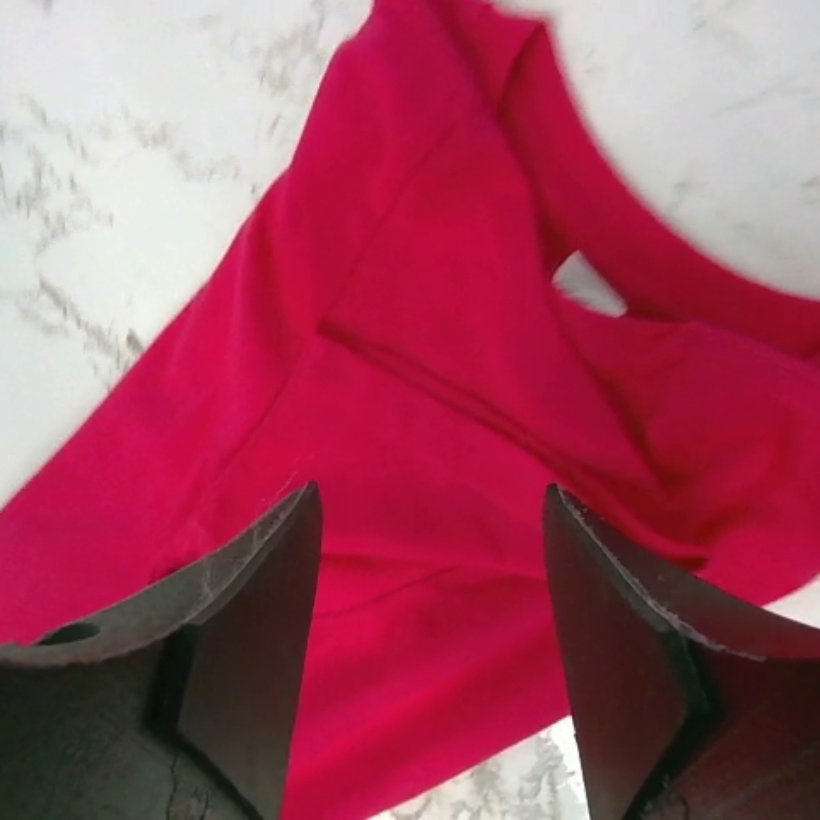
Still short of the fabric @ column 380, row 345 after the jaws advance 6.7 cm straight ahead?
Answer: Yes
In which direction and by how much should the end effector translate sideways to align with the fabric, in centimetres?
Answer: Left: 2.0 cm
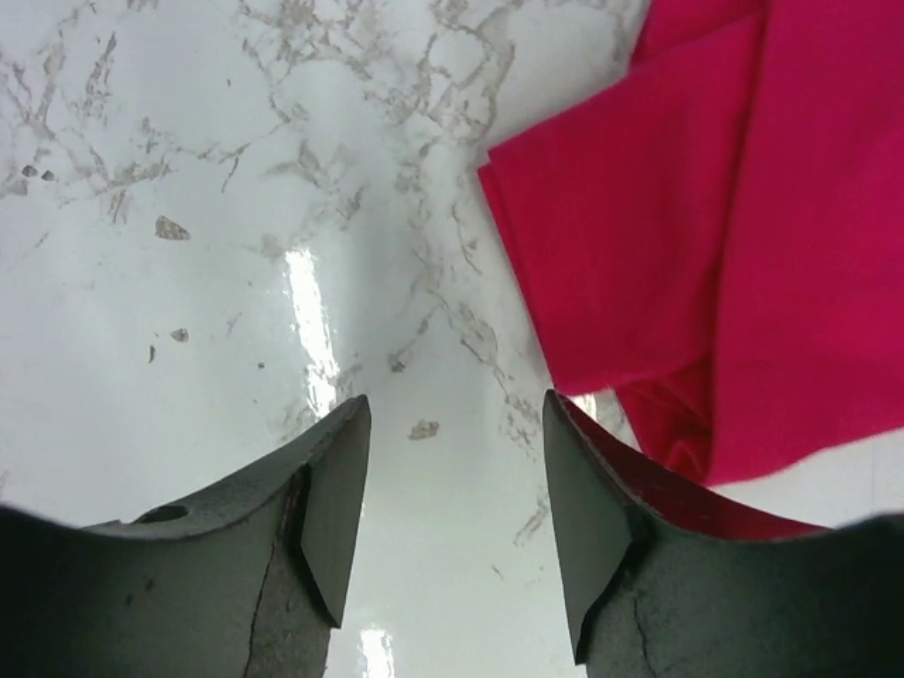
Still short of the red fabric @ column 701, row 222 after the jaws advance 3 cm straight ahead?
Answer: Yes
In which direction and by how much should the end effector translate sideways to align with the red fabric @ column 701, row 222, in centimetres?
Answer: Right: 7.3 cm
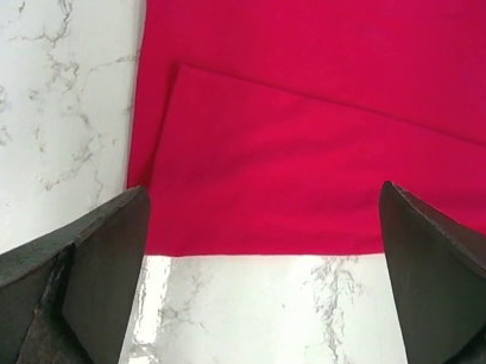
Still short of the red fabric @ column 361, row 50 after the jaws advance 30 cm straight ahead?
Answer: No
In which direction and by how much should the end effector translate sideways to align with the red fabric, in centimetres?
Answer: Right: 8.8 cm
